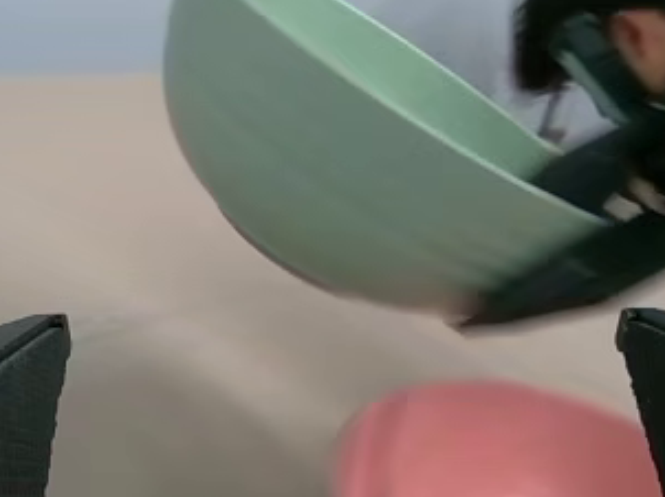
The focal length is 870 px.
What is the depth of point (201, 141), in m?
0.21
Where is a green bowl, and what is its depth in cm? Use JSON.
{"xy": [346, 152], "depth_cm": 18.9}
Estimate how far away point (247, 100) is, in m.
0.19
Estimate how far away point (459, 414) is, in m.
0.31
